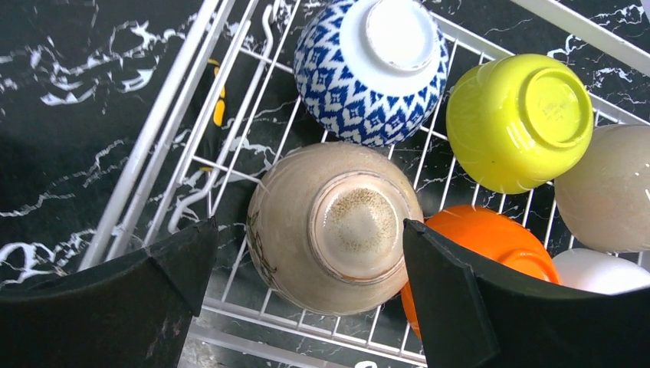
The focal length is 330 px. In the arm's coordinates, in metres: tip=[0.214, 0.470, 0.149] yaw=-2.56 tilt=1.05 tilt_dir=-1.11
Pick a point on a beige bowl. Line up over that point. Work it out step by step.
Beige bowl: pixel (337, 226)
Going straight down, the gripper lands at: (301, 228)
Gap right in the picture: about 0.019 m
Gap up in the picture: about 0.002 m
Picture right, in the arm's axes = (cos(yaw), sin(yaw)) = (cos(-2.56), sin(-2.56)) = (-0.836, -0.549)
Picture up, in the arm's axes = (-sin(yaw), cos(yaw)) = (0.549, -0.836)
Move = gap right * picture right + gap up * picture up = 0.019 * (-0.836, -0.549) + 0.002 * (0.549, -0.836) = (-0.015, -0.012) m
Goal = tip + move = (0.214, 0.470) + (-0.015, -0.012) = (0.199, 0.458) m
Length of the move = sqrt((-0.015)^2 + (-0.012)^2) = 0.019 m
Lined up to begin with (within 0.02 m)? 0.019 < 0.02, so yes
